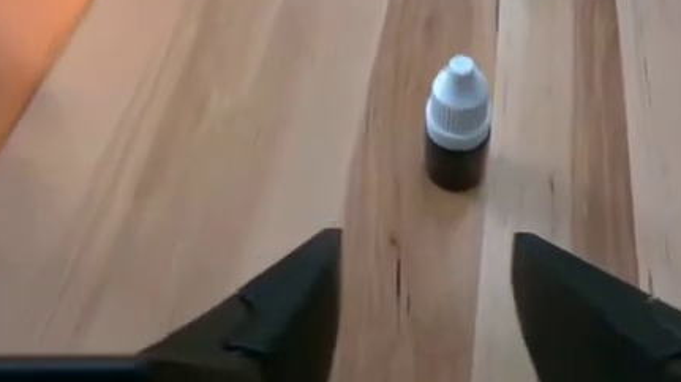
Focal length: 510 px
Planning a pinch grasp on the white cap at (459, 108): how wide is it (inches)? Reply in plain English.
The breadth of the white cap at (459, 108) is about 0.6 inches.
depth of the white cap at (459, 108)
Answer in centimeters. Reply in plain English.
In this image, the depth of the white cap at (459, 108) is roughly 12.5 centimeters.
